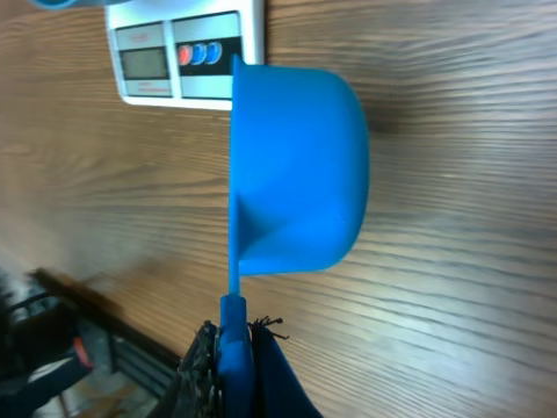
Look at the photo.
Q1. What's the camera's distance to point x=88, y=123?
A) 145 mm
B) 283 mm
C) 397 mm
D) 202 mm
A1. C) 397 mm

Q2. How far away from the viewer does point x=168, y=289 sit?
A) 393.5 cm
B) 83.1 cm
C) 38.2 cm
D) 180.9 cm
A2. C) 38.2 cm

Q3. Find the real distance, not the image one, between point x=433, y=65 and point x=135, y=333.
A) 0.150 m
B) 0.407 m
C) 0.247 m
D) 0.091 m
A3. B) 0.407 m

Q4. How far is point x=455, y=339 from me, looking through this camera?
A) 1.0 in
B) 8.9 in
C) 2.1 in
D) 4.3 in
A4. B) 8.9 in

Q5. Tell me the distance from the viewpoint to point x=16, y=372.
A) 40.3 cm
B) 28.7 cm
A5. A) 40.3 cm

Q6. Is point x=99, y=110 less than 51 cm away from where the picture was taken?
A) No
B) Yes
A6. B) Yes

